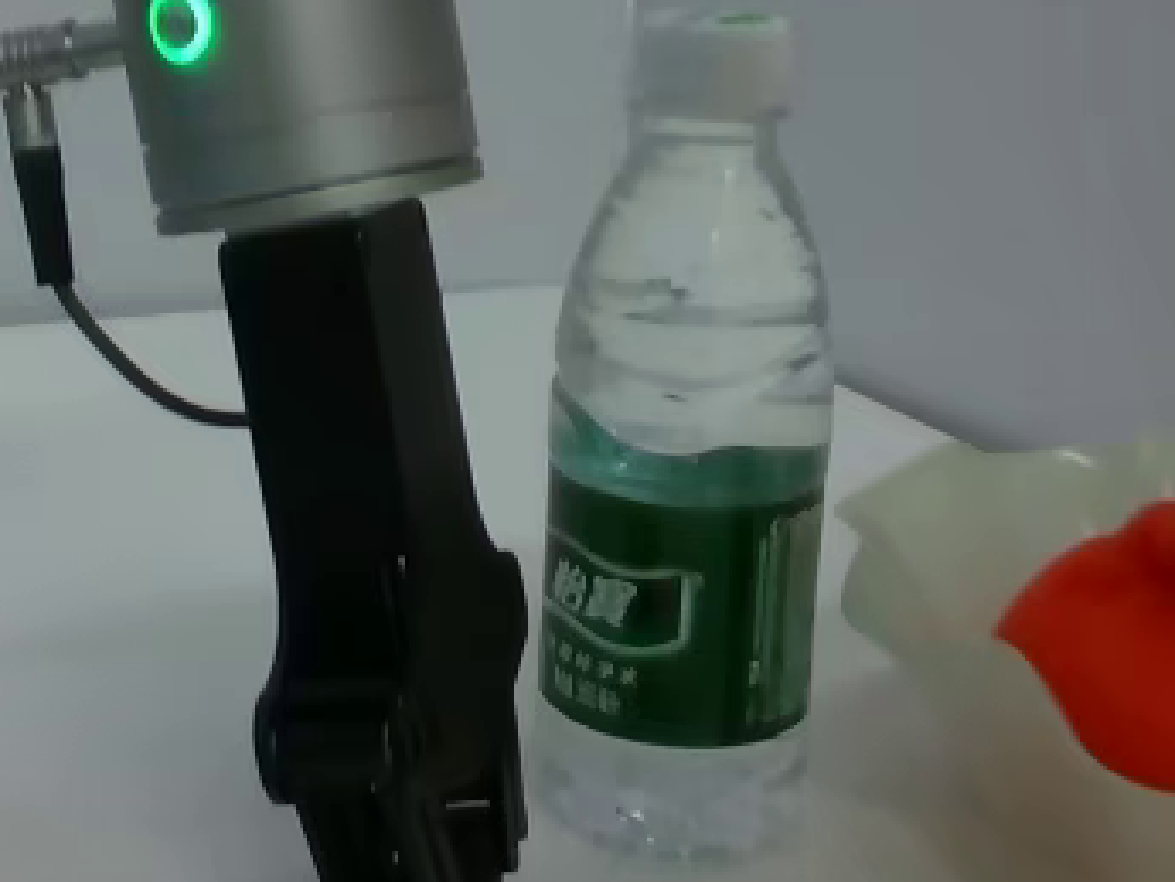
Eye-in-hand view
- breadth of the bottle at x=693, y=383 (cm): 5.6
